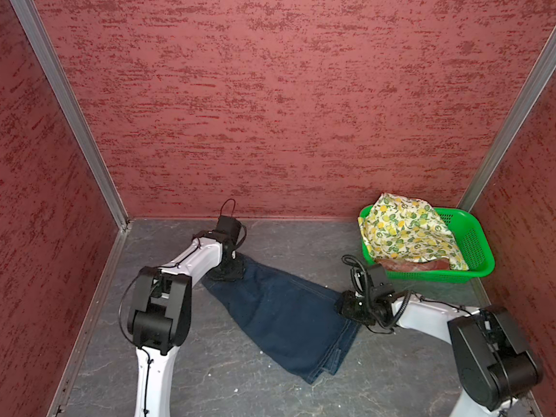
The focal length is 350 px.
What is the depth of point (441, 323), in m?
0.587
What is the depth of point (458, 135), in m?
1.021
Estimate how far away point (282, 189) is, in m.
1.162
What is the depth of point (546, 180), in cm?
87.8
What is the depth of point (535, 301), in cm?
91.6
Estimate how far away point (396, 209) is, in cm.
112.7
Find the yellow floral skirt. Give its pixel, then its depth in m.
(399, 229), 1.148 m
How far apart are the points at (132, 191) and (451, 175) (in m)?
1.057
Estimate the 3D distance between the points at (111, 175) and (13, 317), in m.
0.548
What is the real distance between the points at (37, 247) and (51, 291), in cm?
12.2
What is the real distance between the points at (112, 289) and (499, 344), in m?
0.988
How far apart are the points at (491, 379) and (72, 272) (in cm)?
99.9
